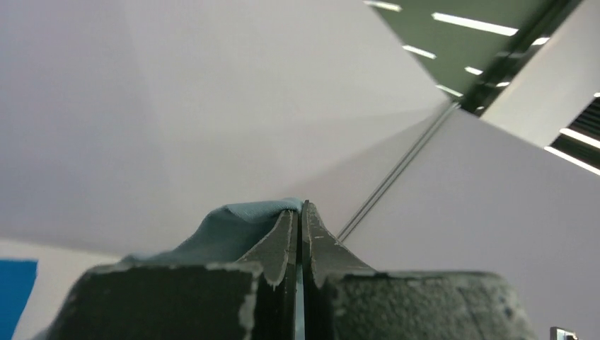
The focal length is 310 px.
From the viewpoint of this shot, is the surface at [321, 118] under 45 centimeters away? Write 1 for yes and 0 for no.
0
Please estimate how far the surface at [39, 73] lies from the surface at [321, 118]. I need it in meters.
Roughly 0.64 meters.
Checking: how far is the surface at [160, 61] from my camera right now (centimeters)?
Roughly 65 centimeters.
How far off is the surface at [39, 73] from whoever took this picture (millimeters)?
Roughly 579 millimeters.
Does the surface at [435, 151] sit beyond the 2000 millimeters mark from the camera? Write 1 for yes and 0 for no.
0
